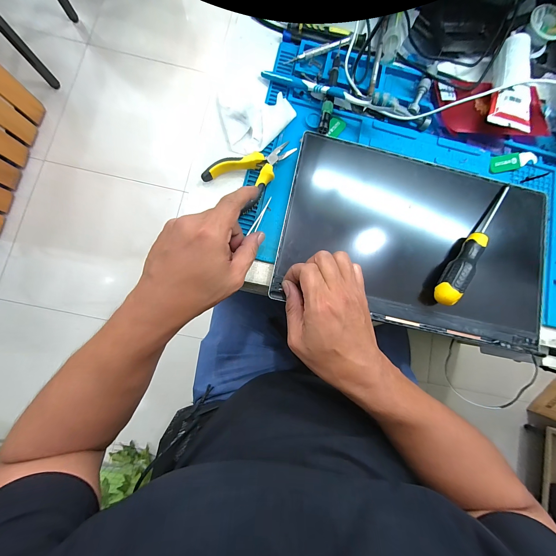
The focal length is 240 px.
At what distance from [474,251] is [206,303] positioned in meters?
0.323

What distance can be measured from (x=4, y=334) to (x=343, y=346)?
1.442 m

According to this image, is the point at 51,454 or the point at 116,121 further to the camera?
the point at 116,121

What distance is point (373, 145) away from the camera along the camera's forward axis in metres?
0.330

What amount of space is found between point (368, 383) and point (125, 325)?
0.774 ft

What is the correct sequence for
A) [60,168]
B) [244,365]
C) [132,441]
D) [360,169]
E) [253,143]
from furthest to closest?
[60,168] > [132,441] > [360,169] > [244,365] > [253,143]

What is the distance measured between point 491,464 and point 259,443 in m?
0.236

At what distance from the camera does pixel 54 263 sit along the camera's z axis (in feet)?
3.471

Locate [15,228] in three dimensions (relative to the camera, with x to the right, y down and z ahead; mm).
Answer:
(-1086, -204, 995)

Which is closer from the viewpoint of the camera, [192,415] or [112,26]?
[192,415]

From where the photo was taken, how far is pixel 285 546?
17.2 centimetres

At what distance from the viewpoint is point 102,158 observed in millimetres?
1141

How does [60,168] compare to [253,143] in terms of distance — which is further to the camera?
[60,168]

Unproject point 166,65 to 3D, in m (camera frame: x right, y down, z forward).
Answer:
(-0.519, -0.986, 1.118)

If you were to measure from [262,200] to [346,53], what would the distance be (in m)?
0.239

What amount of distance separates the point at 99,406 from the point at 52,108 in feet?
4.749

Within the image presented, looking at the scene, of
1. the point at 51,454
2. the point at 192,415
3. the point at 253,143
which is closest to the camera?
the point at 51,454

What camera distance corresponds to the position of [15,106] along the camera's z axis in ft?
3.069

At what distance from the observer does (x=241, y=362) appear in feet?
1.481

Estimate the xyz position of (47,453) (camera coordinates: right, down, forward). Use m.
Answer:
(-0.225, 0.171, 0.235)

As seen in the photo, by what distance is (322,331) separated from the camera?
224 mm

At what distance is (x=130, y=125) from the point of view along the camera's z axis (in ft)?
3.822

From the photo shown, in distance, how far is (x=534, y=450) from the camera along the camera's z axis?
1.005m
